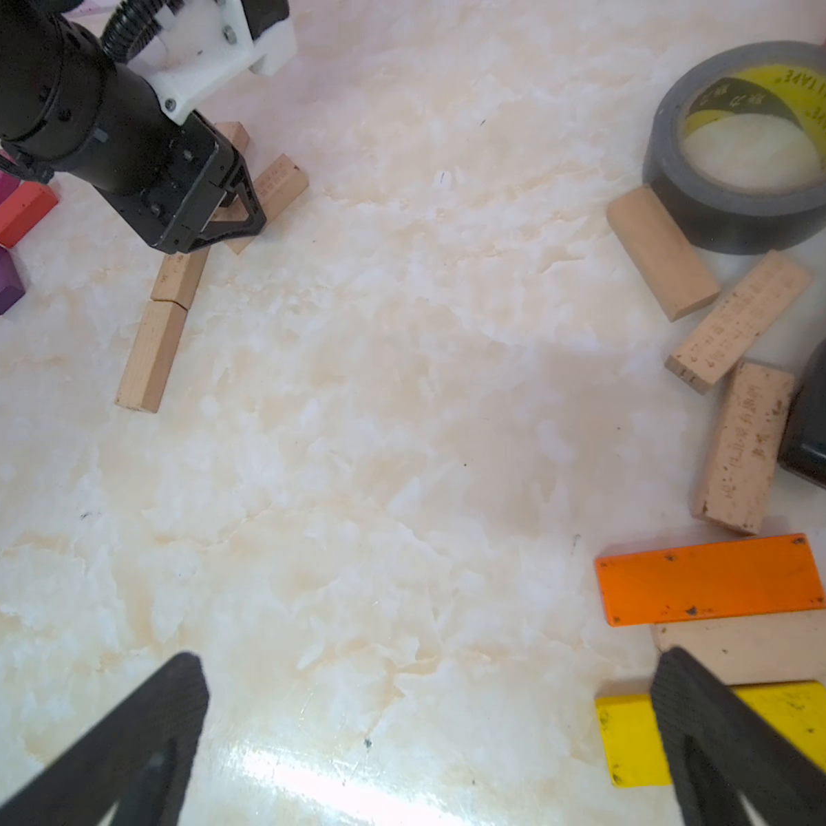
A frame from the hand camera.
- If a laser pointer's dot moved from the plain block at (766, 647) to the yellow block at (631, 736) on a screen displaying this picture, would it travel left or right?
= left
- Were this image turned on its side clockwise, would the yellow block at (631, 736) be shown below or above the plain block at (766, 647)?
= above
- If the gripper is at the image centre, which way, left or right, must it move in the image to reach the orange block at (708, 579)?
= right
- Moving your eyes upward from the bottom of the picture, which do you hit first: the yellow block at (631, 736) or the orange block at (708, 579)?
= the yellow block
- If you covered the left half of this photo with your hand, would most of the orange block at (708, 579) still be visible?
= yes
